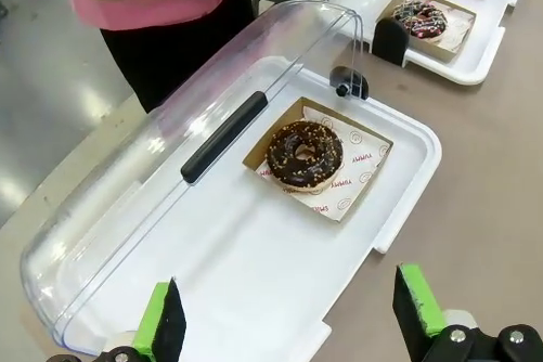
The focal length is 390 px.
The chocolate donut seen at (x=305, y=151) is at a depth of 48.3 cm.
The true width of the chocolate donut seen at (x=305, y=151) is 9.1 cm.
